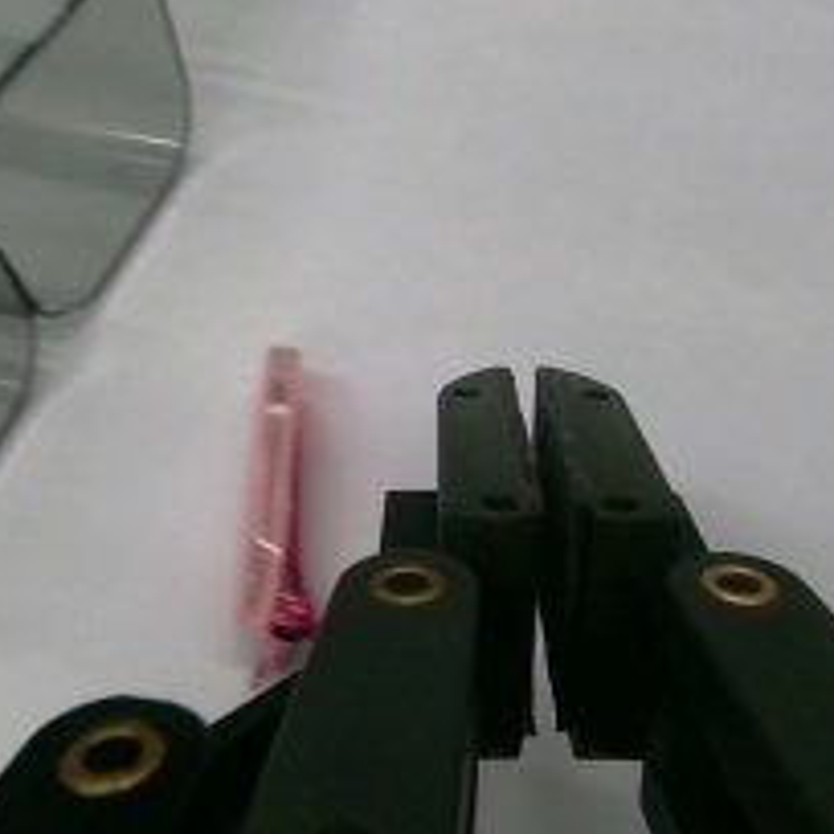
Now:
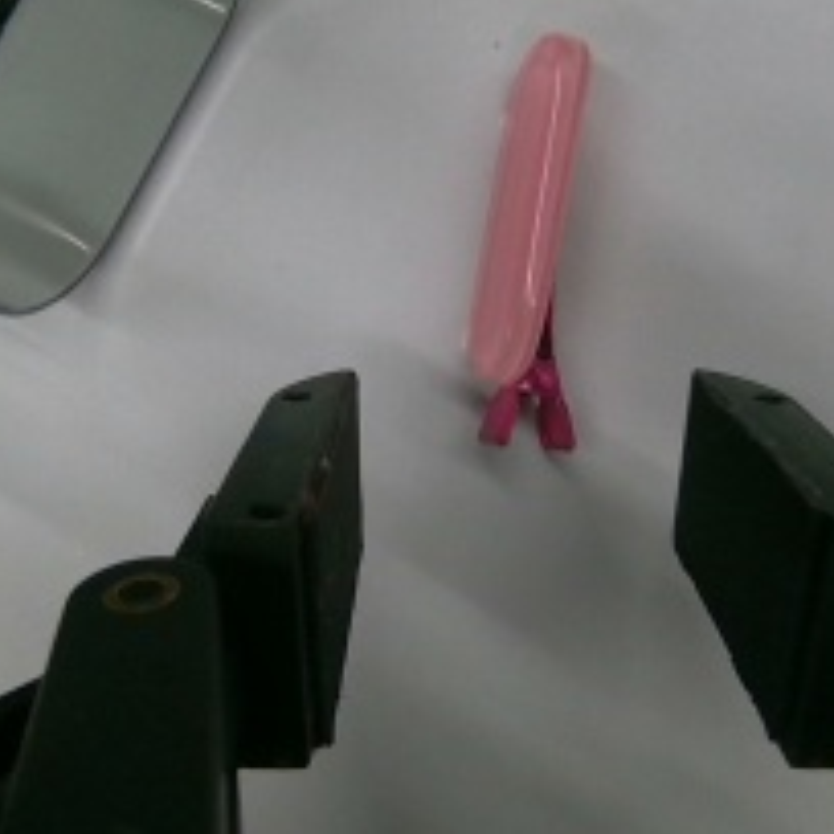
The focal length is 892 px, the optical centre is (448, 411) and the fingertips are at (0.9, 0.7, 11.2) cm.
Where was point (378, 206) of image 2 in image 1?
[150, 512]
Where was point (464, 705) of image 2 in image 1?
out of view
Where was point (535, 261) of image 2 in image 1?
[281, 514]
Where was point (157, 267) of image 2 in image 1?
out of view
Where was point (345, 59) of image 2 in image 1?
[119, 411]
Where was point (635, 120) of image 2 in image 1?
[365, 405]
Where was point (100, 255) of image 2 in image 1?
out of view
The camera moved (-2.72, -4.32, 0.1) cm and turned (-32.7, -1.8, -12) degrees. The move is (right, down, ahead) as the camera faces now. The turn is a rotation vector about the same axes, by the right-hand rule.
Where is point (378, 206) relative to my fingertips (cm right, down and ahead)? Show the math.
Match in image 1: (150, 512)
Lens distortion: small
Without the rotation = (150, 512) rotated by (32.7, 1.8, 12) degrees = (188, -97)
Disparity in y = -97 - 206 = -303 px
Pixels from centre = -97 - 411 = -508 px
Depth = (focal length * move down - pixels from centre * move ahead) / disparity = (892 * (-4.32) - (-508) * 0.1) / (-303) = (-3853.44 - (-50.8)) / (-303) = -3802.64 / (-303) = 12.5 cm
Right of the camera = (x - centre x) * depth / focal length = (378 - 448) * 12.5 / 892 = -1.0 cm
Down from the camera = (y - centre y) * depth / focal length = (206 - 411) * 12.5 / 892 = -2.9 cm
Offset = (right, down, depth) - fingertips = (-1.0, -2.9, 12.5) - (0.9, 0.7, 11.2) = (-1.9, -3.6, 1.3) cm
Between the fingers? no
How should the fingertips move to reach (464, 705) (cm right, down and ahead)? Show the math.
Match in image 1: out of view, so can't triangulate
Depth ≈ 12.5 cm
Right of the camera = (x - centre x) * depth / focal length = (464 - 448) * 12.5 / 892 = 0.2 cm
Down from the camera = (y - centre y) * depth / focal length = (705 - 411) * 12.5 / 892 = 4.1 cm
Offset = (right, down, depth) - fingertips = (0.2, 4.1, 12.5) - (0.9, 0.7, 11.2) = (-0.7, 3.4, 1.3) cm
Between the fingers? no
